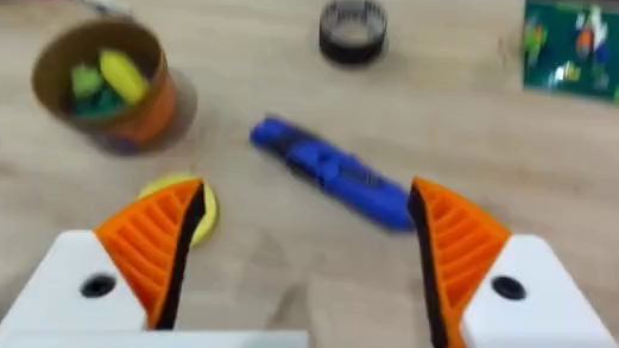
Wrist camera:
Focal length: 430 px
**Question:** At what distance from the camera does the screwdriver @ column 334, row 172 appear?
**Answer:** around 45.2 cm

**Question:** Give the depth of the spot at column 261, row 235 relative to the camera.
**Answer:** around 46.7 cm

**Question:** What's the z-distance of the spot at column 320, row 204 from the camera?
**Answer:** around 48.2 cm

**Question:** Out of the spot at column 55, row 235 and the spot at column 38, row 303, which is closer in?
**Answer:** the spot at column 38, row 303

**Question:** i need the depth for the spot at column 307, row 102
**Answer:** around 54.0 cm

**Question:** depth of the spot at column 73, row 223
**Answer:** around 47.1 cm

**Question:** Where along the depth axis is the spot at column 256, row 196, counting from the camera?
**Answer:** around 48.6 cm

